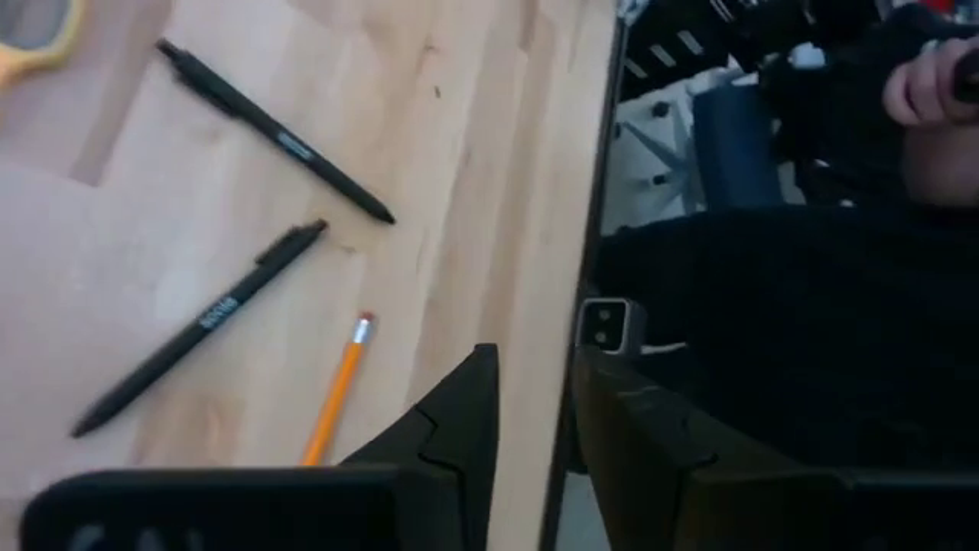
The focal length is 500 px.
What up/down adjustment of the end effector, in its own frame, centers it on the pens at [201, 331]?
4.1 centimeters down

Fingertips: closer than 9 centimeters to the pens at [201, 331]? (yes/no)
no

